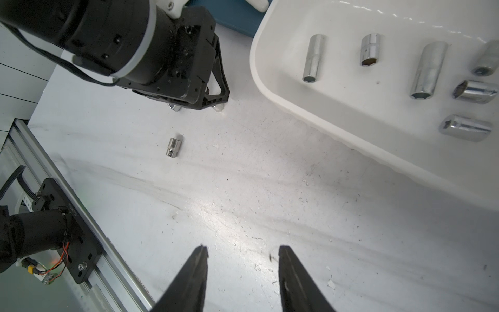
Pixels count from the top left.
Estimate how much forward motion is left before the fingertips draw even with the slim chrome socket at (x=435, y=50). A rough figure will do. Approx. 14 cm.
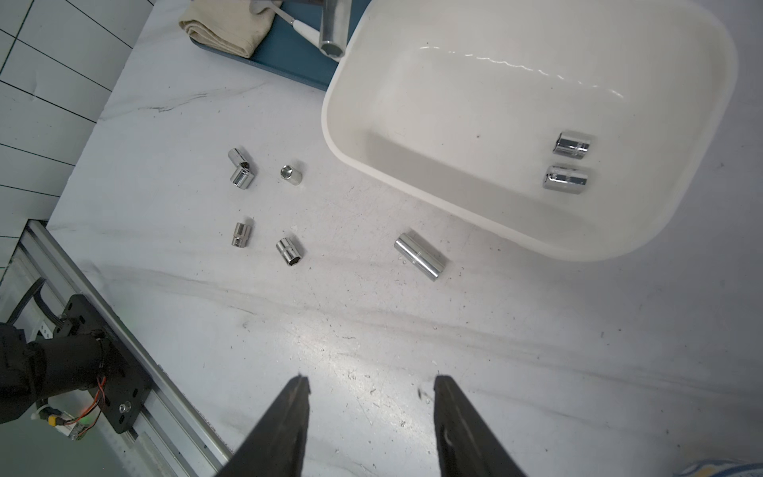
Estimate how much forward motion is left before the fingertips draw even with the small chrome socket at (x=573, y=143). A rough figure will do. Approx. 16 cm.
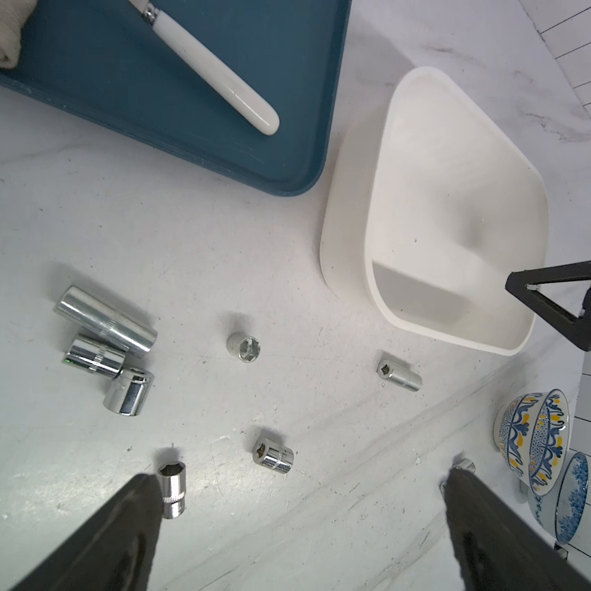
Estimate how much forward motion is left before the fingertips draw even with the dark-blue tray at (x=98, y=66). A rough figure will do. Approx. 14 cm.
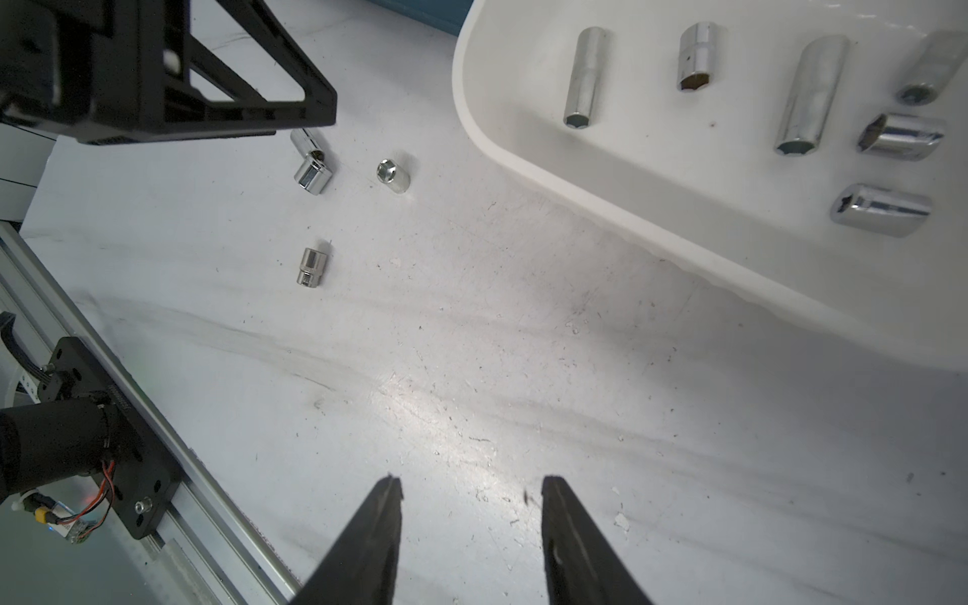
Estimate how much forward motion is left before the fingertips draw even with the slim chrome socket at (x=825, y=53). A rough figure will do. Approx. 14 cm.
